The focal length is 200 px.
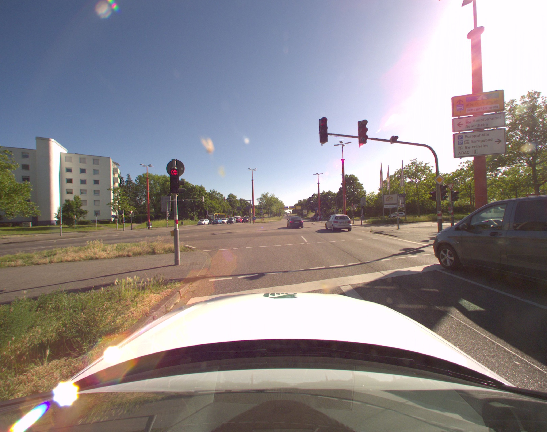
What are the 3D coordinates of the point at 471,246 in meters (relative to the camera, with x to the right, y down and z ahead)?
(4.74, 0.76, 4.99)

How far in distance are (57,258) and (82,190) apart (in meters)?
63.2

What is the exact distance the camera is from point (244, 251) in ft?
30.2

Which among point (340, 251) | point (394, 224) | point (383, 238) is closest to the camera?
point (340, 251)

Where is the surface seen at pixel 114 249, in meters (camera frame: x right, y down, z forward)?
(-7.61, 1.60, 9.56)

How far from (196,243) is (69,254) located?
17.9 feet

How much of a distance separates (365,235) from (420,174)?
2742 centimetres

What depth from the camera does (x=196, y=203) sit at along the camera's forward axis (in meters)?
63.2

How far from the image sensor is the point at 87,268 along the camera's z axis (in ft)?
22.1

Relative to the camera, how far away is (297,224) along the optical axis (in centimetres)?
2407

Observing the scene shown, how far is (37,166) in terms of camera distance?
47167 mm

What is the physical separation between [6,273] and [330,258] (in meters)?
10.6

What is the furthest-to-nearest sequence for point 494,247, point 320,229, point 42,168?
point 42,168
point 320,229
point 494,247

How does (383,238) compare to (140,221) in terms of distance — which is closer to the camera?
(383,238)

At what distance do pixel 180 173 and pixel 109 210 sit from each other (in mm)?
65974

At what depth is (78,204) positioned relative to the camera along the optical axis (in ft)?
149

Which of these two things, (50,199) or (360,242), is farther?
(50,199)

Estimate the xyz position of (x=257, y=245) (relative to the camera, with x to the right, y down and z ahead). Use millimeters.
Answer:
(-1064, 1642, 11225)

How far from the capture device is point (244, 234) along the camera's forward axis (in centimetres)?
1762

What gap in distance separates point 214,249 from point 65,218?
51.5m

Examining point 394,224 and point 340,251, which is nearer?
point 340,251

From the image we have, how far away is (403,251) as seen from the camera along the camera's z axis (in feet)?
27.6

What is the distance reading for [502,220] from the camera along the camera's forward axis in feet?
15.6
